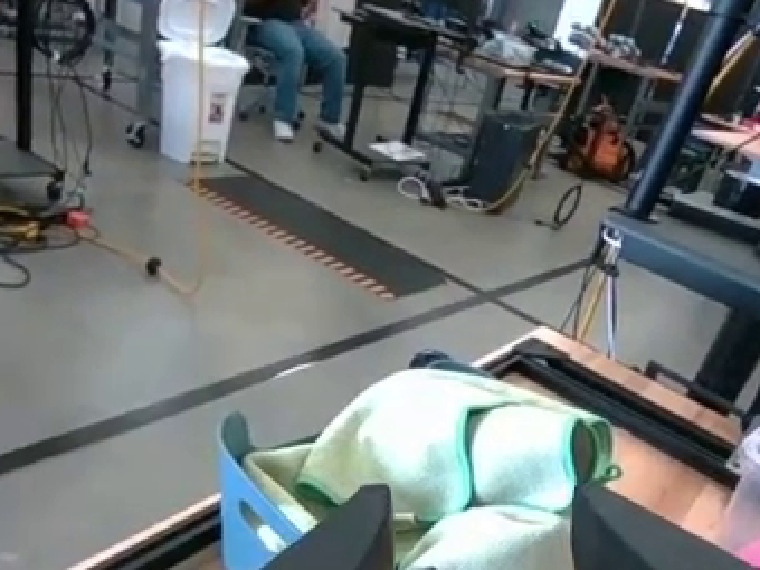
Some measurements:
From the fingertips, the distance to the green towel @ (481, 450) comes to 37.6 cm.
